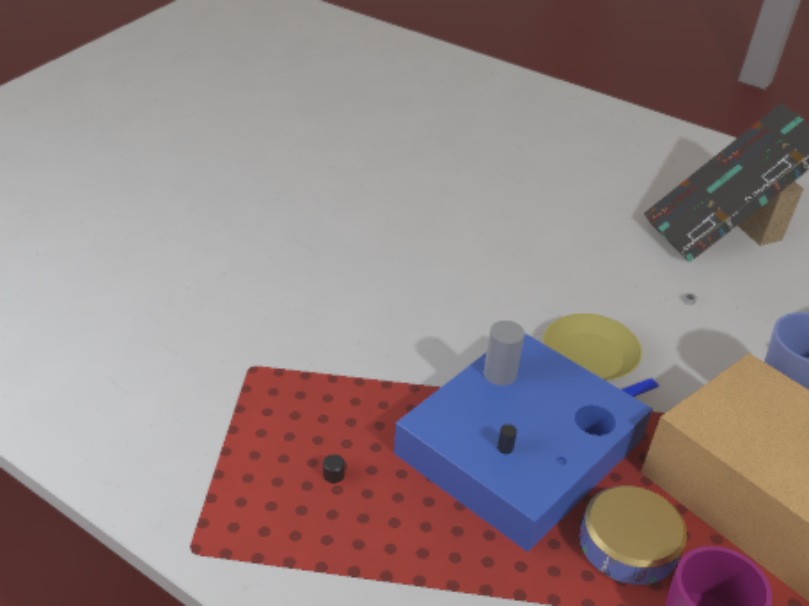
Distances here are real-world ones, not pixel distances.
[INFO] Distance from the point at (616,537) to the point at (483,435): 5.8 inches
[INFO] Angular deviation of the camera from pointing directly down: 49°
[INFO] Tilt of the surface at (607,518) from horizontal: 0°
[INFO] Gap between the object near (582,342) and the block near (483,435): 0.4 inches
